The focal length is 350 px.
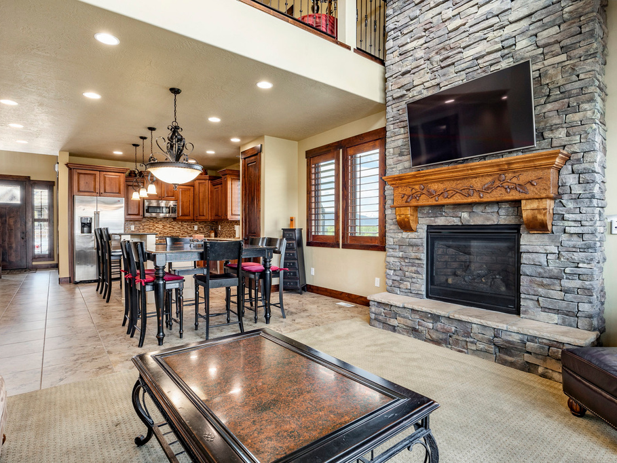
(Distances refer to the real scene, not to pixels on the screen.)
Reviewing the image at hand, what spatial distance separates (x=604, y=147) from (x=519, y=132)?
634 mm

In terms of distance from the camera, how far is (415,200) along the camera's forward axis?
379cm

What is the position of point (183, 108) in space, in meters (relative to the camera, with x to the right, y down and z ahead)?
(-1.63, -1.61, 4.58)

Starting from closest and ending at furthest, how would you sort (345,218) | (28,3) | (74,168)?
(28,3), (345,218), (74,168)

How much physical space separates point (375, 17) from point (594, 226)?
4021 mm

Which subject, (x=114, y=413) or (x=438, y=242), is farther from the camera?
(x=438, y=242)

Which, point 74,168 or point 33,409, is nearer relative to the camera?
point 33,409

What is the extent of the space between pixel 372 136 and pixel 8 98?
455cm

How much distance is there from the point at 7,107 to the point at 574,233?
645 cm

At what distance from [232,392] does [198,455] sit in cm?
41

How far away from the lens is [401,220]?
3973mm

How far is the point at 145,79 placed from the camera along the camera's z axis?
3663mm

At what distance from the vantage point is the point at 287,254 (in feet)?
19.5

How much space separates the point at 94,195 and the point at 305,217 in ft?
14.9

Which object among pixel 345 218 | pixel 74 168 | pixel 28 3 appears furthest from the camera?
pixel 74 168

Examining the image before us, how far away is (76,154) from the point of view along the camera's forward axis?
7.42 metres

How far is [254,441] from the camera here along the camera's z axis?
1150mm

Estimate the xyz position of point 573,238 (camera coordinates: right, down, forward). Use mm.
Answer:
(2095, 56, 2744)

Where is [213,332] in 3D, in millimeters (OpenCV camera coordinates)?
(-1034, 1097, 3816)

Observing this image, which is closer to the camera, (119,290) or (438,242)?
(438,242)

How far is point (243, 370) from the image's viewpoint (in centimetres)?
172

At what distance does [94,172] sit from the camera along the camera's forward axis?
727 cm

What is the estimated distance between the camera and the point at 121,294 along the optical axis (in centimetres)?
584
